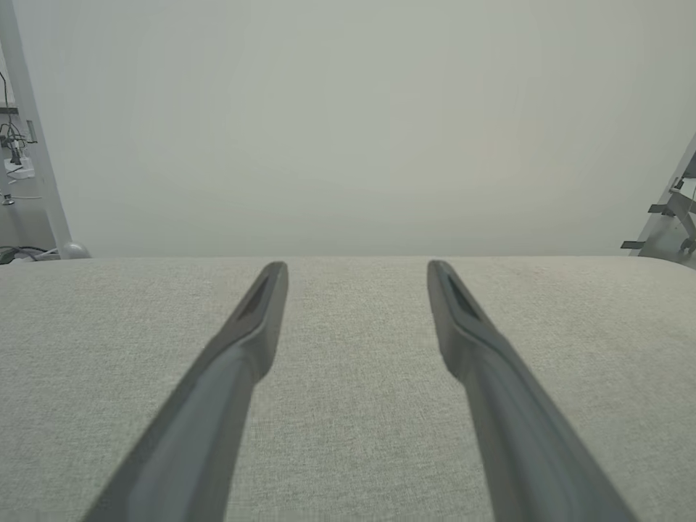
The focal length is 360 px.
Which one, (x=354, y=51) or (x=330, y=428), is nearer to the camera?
(x=330, y=428)

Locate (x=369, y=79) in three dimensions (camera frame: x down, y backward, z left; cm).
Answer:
(-28.4, -53.8, -3.4)

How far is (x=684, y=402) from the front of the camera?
0.291 meters

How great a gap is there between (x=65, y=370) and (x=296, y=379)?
16.9cm

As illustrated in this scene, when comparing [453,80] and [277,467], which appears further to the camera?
[453,80]

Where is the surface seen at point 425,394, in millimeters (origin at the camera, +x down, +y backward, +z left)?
(100, -267, -58)

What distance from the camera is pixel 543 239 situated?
2.494 feet

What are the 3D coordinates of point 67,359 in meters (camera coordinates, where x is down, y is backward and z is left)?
(0.075, -0.259, 0.211)

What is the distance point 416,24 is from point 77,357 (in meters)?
0.578

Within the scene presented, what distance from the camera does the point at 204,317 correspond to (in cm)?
31.3

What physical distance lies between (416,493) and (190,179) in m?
0.557

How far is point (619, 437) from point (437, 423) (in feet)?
0.448

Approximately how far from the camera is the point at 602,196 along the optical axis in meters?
0.723

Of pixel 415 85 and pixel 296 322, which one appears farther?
pixel 415 85

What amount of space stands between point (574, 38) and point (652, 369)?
519 millimetres

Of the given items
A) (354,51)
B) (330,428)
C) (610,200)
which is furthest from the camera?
(610,200)

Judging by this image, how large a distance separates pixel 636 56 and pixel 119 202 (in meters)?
0.920

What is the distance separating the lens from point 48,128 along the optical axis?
513mm

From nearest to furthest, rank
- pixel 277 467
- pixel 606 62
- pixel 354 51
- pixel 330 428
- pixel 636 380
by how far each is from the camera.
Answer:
pixel 277 467 < pixel 330 428 < pixel 636 380 < pixel 354 51 < pixel 606 62

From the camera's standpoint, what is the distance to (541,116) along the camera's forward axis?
2.001ft

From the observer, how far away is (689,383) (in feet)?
1.017

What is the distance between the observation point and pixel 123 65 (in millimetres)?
482

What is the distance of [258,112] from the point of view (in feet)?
1.777
